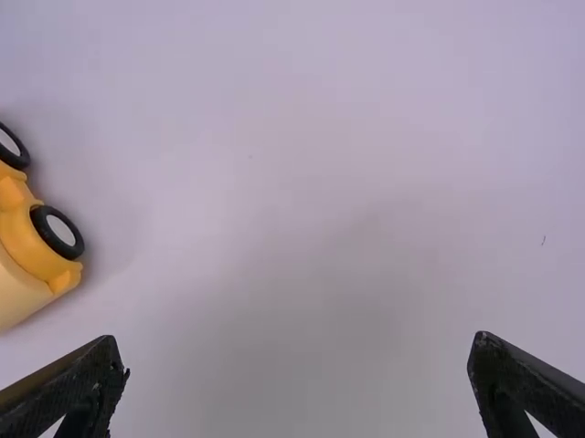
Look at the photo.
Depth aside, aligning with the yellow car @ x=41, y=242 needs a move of 3.9 inches left and 0.2 inches up.
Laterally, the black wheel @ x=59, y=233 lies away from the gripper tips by 3.9 inches left.
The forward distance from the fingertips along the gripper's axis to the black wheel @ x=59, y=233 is 2.5 inches.
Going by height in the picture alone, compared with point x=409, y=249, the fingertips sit lower.
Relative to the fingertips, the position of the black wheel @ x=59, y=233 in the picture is higher.
